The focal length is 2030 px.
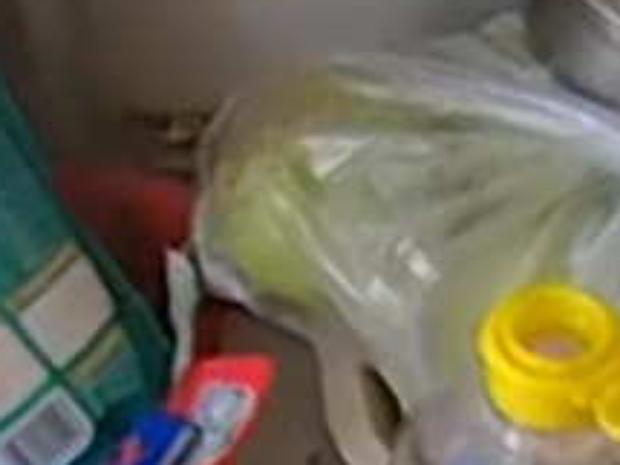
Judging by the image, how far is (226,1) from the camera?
0.802m

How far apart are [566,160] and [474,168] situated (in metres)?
0.030

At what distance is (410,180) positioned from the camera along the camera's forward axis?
0.647m

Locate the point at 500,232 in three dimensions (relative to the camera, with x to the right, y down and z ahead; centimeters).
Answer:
(6.2, 0.0, 65.7)

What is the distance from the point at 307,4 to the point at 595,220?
19.7cm

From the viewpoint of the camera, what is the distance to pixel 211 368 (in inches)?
25.26

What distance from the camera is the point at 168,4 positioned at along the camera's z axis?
808 millimetres

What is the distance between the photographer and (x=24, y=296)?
0.688 m

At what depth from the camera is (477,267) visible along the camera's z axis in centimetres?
66.3

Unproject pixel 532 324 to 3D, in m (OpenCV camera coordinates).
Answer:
(0.056, 0.023, 0.512)

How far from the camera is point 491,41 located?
0.697 meters

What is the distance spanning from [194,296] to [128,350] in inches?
1.35

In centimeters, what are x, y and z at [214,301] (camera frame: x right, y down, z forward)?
(-3.2, 2.3, 69.1)

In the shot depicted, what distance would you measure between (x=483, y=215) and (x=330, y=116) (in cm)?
5.9

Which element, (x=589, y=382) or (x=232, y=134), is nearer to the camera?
(x=589, y=382)

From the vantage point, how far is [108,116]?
84.1 centimetres

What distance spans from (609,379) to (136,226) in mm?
295

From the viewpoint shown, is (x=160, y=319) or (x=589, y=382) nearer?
(x=589, y=382)

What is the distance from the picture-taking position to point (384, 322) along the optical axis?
0.636 m

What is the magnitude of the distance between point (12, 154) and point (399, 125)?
0.137 meters
